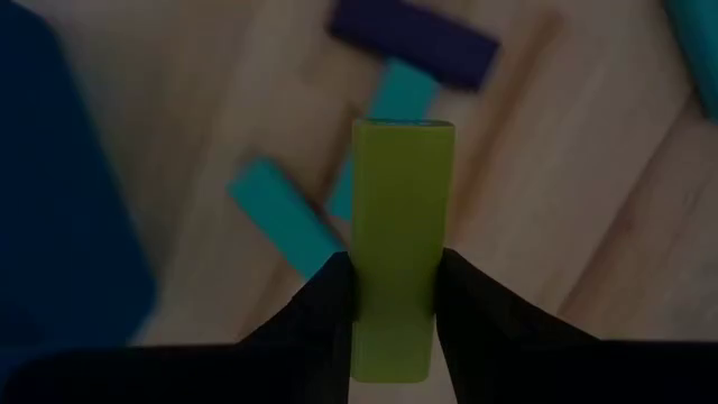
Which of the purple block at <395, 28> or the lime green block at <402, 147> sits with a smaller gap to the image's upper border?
the purple block
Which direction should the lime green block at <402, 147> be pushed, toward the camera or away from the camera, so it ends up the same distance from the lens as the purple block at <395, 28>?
away from the camera
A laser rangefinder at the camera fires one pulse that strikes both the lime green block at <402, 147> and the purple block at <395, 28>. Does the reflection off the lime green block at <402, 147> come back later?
no
